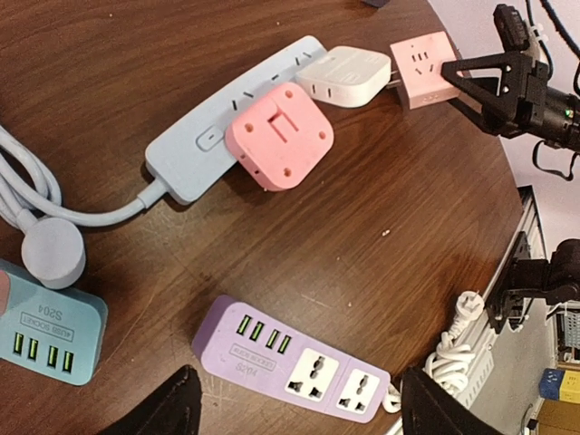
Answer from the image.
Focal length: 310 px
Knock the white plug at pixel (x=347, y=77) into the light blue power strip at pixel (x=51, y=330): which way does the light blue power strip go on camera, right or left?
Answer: left
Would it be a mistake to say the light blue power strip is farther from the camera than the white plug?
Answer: yes
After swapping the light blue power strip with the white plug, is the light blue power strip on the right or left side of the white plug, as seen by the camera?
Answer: right
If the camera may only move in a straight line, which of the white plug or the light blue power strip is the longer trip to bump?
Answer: the white plug
